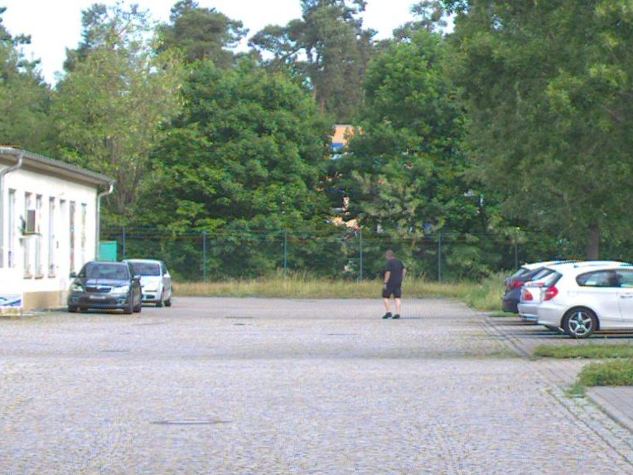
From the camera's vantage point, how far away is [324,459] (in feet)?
73.6

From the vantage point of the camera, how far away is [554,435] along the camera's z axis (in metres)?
25.9

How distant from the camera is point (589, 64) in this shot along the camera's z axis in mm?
43787

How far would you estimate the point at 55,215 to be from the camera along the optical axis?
76827mm

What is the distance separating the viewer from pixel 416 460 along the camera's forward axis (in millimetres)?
22317

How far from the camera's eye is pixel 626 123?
42.1 metres

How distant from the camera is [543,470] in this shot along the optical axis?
21415 millimetres

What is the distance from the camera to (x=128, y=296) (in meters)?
78.1
